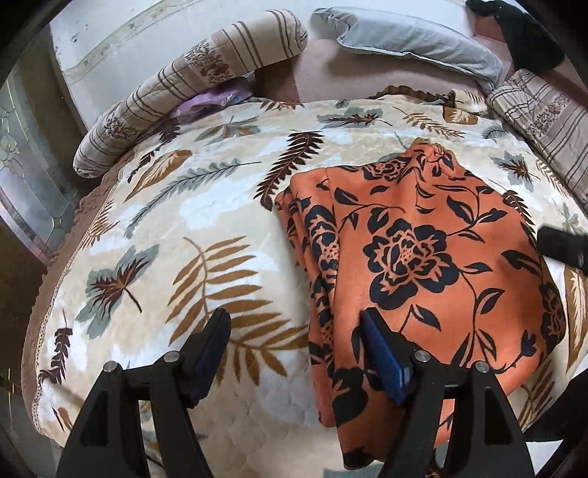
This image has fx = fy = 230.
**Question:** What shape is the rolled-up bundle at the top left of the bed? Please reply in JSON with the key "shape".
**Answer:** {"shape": "cylindrical"}

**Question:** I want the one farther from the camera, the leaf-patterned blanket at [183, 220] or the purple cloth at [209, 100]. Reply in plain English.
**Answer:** Given the leaf-patterned blanket at [183, 220] and the purple cloth at [209, 100], the farther one from the lens is the purple cloth.

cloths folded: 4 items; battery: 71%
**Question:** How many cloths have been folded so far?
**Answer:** 4 items

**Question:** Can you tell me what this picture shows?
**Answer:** A robot's black gripper fingers reach toward an orange and black floral cloth lying on a bed with a leaf-print cover and several pillows.

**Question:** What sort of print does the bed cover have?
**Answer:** It has a print of scattered leaves in brown, tan and grey-green on a cream background.

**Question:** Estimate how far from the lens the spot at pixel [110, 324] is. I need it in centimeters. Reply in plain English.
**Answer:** From where the picture was taken, the spot at pixel [110, 324] is about 18.4 cm away.

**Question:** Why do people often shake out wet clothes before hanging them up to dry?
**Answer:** Shaking them out helps remove creases so they dry smoother.

